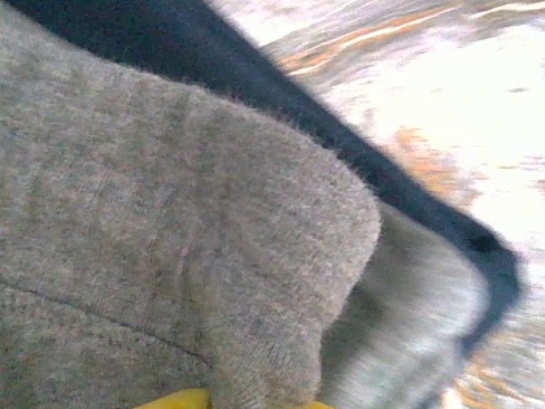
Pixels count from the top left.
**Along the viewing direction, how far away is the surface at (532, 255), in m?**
0.199 meters

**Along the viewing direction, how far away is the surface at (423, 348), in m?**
0.135 meters

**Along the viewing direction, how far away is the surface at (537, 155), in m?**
0.199 meters

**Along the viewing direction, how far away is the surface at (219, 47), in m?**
0.154 meters

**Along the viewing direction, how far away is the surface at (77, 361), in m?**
0.120 meters

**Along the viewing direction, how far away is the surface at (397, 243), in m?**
0.135 meters

